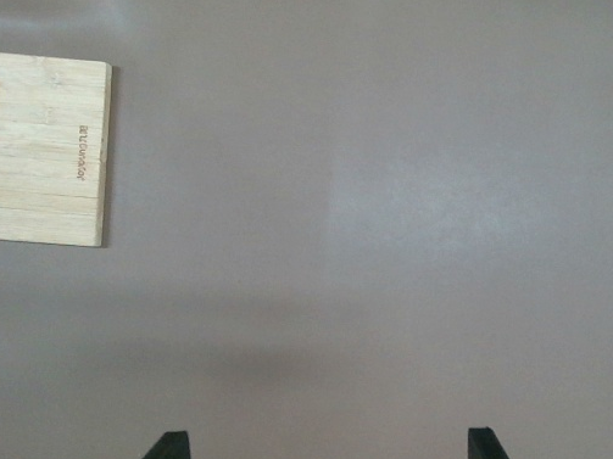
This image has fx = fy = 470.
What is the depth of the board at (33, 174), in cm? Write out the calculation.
Real size ≈ 23.5 cm
Endpoints: (30, 240), (41, 56)
Apparent size = √((41 − 30)² + (240 − 56)²) = 184 px
Depth = focal length × real size ÷ apparent size = 470 × 23.5 ÷ 184 = 60.0 cm
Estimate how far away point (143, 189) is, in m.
0.621
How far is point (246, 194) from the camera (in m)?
0.623
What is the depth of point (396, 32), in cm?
61.7
